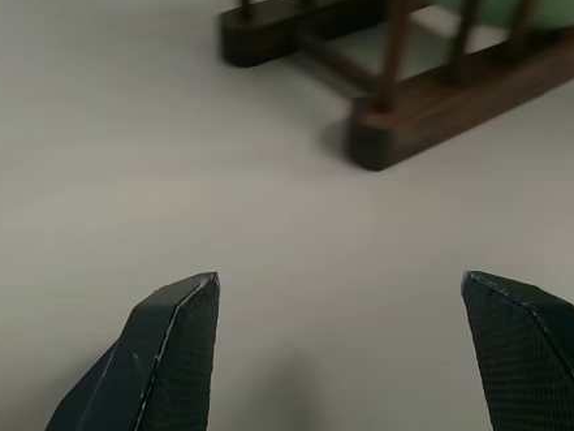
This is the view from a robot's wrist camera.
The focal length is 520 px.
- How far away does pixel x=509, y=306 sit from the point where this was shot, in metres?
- The depth is 0.083 m.
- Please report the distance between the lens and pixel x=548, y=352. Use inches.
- About 2.7 in from the camera.
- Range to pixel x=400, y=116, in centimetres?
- I'd say 19.5 cm.
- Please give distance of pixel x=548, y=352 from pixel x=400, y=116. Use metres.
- Estimated: 0.138 m.
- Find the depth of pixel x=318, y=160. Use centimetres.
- It's roughly 20.7 cm from the lens.
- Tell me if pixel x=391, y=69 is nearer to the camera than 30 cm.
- yes
